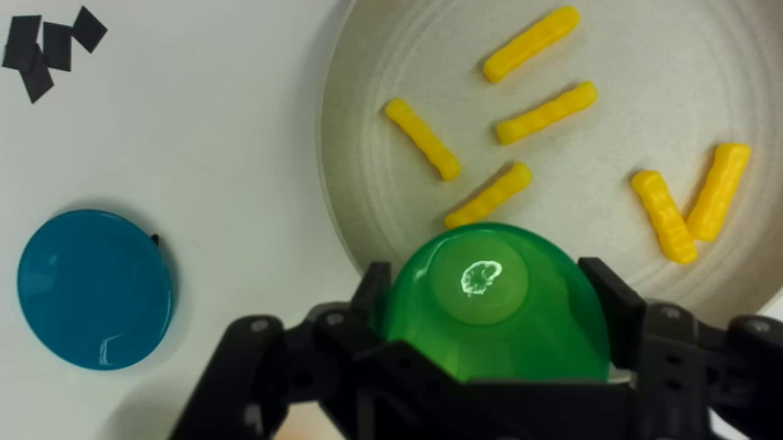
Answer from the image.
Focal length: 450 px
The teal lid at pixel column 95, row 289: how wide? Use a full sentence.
The teal lid at pixel column 95, row 289 measures 10.1 centimeters across.
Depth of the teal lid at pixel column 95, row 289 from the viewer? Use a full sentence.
Along the camera's viewing axis, the teal lid at pixel column 95, row 289 is 27.4 centimeters out.
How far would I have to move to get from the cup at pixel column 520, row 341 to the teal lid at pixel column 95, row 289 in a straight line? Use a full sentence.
The cup at pixel column 520, row 341 and the teal lid at pixel column 95, row 289 are 26.0 centimeters apart.
